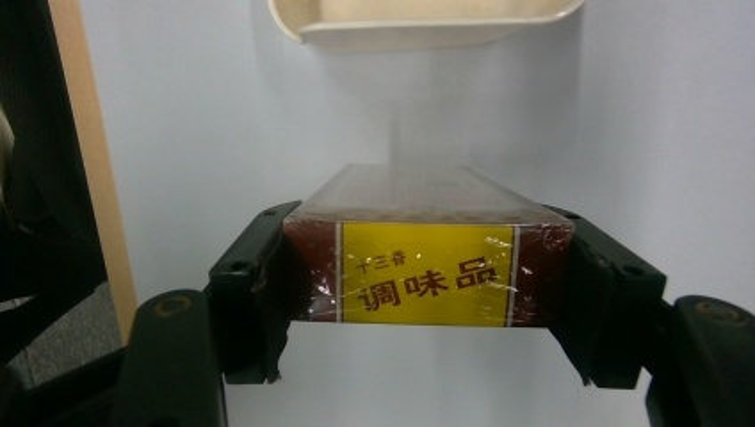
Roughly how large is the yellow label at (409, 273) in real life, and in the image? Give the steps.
Actual size: about 3.4 cm
Edge pixels: (342, 272), (510, 275)
Apparent size = sqrt((510 - 342)^2 + (275 - 272)^2) = 168 px
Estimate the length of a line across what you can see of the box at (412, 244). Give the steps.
Actual size: about 5.8 cm
Edge pixels: (285, 241), (566, 248)
Apparent size = sqrt((566 - 285)^2 + (248 - 241)^2) = 281 px
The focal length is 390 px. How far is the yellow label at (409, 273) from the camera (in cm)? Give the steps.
Depth = focal length * actual size / apparent size = 390 * 3.4 / 168 = 7.9 cm
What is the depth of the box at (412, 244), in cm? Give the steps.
Depth = focal length * actual size / apparent size = 390 * 5.8 / 281 = 8.0 cm
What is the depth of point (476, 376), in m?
0.296
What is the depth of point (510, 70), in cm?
24.8
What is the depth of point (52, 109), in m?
0.301
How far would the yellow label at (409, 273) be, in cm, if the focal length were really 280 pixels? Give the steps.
Depth = focal length * actual size / apparent size = 280 * 3.4 / 168 = 5.7 cm
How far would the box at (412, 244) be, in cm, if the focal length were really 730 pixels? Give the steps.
Depth = focal length * actual size / apparent size = 730 * 5.8 / 281 = 15.1 cm
